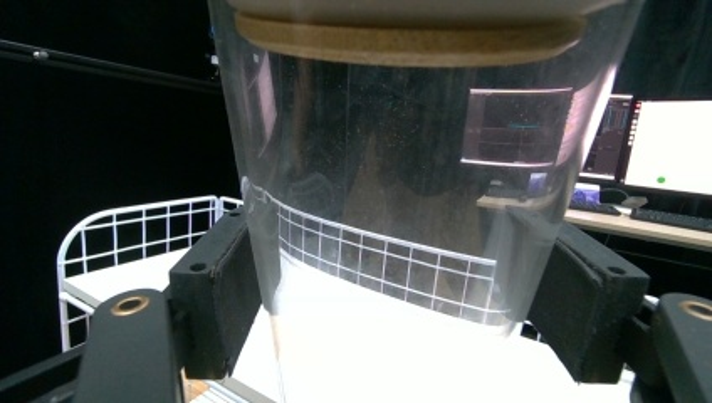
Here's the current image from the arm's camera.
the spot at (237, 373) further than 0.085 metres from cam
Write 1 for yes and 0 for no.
1

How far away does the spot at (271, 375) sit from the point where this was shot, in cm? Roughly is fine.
approx. 20 centimetres

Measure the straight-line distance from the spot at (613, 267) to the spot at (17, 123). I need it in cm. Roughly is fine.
approx. 112 centimetres

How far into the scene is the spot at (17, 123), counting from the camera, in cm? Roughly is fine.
approx. 82 centimetres

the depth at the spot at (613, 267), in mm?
approx. 70 millimetres

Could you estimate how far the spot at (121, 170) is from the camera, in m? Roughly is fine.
approx. 1.03 metres

